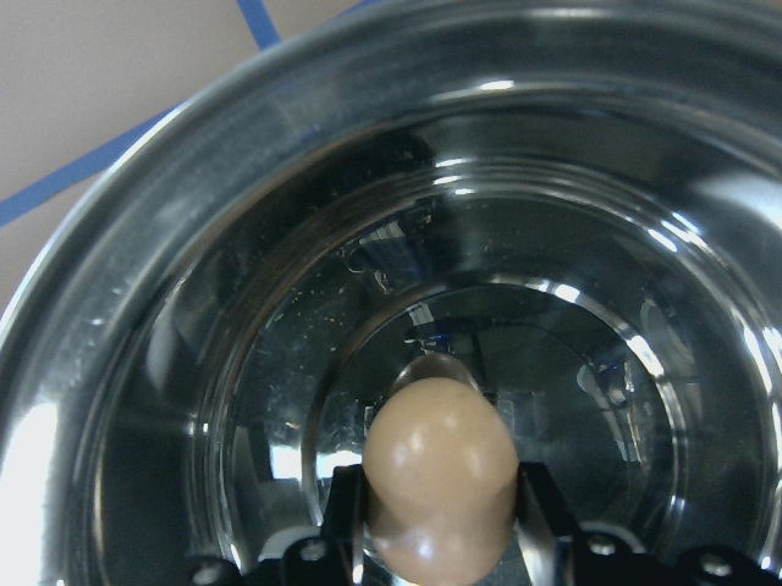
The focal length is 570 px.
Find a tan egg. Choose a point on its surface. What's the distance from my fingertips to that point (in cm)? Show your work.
Where the fingertips would meet: pixel (438, 497), depth ≈ 16.0 cm
Tan egg: pixel (439, 477), depth ≈ 13.3 cm
Forward = object depth - fingertip depth = 13.3 - 16.0 = -2.7 cm
Right of the fingertips ≈ -0.2 cm
Down from the fingertips ≈ -1.5 cm
Total distance = sqrt(forward^2 + right^2 + down^2) = sqrt((-2.7)^2 + (-0.2)^2 + (-1.5)^2) = 3.1 cm
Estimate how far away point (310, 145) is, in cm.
12.6
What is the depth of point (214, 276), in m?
0.146
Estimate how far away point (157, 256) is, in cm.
12.3
